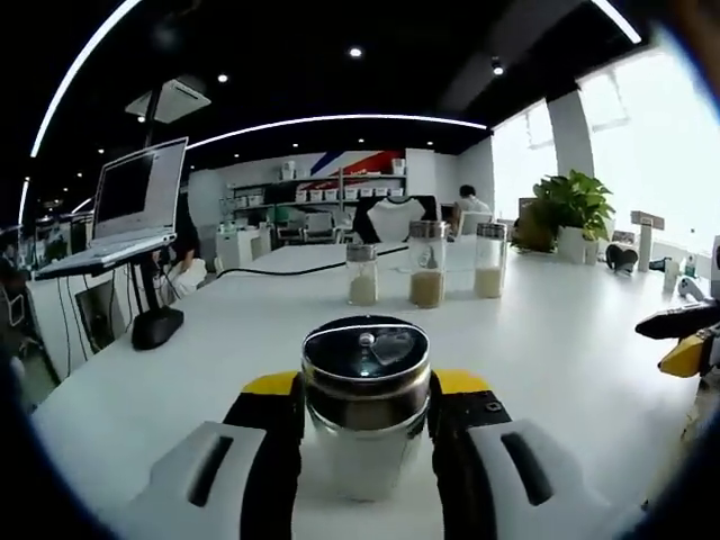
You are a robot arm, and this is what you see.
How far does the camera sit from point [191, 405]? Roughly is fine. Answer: 121 mm.
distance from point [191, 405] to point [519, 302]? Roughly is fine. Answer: 440 mm.
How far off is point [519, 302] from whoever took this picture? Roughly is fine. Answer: 329 mm.
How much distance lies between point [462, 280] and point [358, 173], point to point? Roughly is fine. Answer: 4876 mm.
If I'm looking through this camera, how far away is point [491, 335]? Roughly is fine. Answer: 237 mm.
